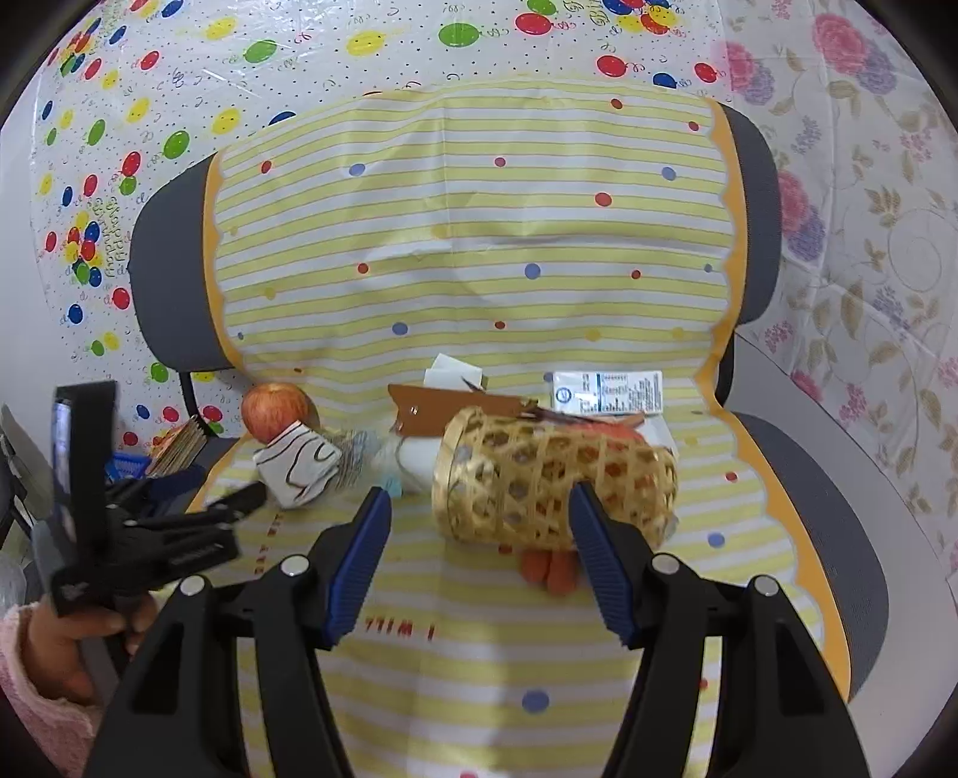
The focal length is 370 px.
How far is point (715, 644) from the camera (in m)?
0.154
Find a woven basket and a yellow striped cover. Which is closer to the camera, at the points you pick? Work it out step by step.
Woven basket: pixel (503, 476), depth ≈ 19.1 cm
Yellow striped cover: pixel (404, 228), depth ≈ 28.9 cm
Compare the depths: 19.1 < 28.9
Closer: woven basket
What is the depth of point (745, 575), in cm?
18.8
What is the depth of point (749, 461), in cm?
27.1
